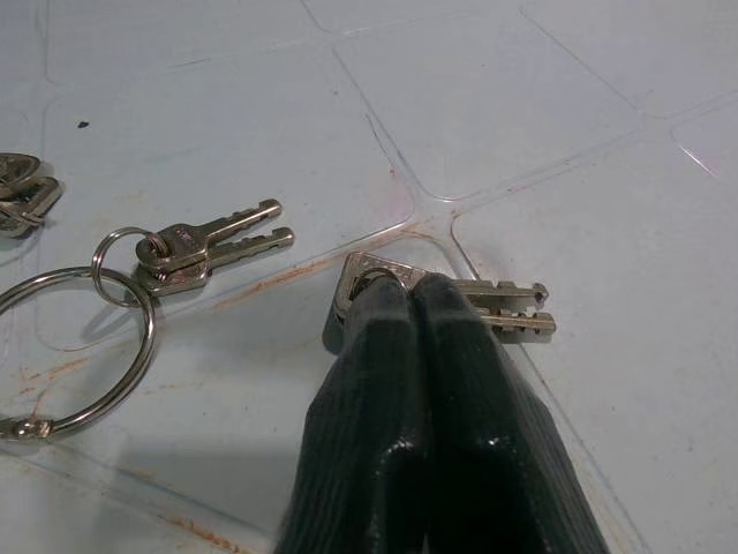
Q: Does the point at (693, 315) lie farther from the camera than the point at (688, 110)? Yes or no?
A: No
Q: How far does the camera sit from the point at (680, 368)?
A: About 0.114 meters from the camera.
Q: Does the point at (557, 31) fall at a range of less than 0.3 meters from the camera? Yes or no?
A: Yes
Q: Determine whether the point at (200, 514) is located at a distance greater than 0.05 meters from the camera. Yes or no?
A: Yes
